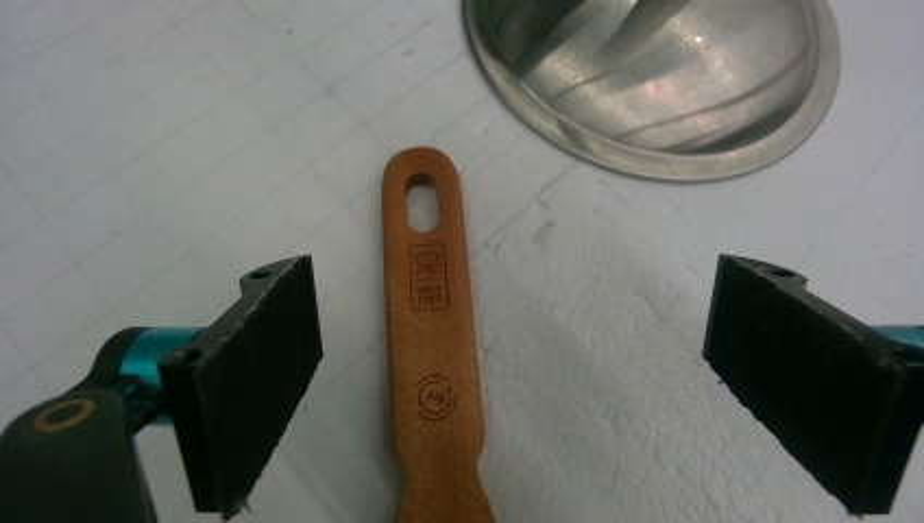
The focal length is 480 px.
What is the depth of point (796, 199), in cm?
16.3
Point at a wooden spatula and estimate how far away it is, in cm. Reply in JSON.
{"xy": [432, 327], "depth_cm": 13.1}
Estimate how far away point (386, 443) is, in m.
0.130
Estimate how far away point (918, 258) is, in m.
0.159
